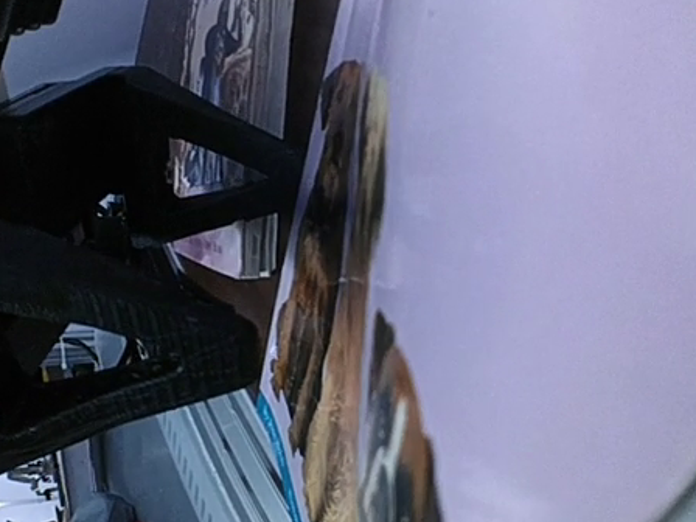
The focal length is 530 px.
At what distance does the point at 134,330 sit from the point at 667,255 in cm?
9.4

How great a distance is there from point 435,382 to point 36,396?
0.096 m

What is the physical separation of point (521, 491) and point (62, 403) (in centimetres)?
10.1

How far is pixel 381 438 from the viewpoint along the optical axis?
0.468 ft

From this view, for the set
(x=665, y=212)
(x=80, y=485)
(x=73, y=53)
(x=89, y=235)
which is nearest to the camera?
(x=665, y=212)

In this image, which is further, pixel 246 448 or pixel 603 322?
pixel 246 448

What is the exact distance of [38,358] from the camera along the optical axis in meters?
0.132

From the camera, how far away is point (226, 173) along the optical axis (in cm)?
20.1

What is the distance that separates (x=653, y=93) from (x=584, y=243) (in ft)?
0.100

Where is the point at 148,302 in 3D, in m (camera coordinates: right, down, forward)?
(-0.035, 0.007, 0.088)

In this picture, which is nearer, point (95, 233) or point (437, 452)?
point (437, 452)

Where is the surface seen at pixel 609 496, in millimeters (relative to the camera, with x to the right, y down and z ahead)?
(50, 45, 85)

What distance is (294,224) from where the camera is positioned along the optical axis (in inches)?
6.94

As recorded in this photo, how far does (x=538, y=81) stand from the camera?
97 mm

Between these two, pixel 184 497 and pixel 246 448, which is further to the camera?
pixel 184 497

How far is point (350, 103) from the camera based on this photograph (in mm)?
145

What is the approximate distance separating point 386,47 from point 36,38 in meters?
0.460

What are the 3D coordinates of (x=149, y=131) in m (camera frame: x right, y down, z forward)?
(-0.066, -0.043, 0.164)

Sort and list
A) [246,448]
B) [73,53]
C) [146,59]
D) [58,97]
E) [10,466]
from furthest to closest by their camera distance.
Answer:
1. [73,53]
2. [146,59]
3. [246,448]
4. [58,97]
5. [10,466]

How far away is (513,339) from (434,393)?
2.9cm

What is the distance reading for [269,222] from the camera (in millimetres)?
190

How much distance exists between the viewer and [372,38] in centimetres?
13.7

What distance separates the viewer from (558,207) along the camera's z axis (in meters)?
0.095
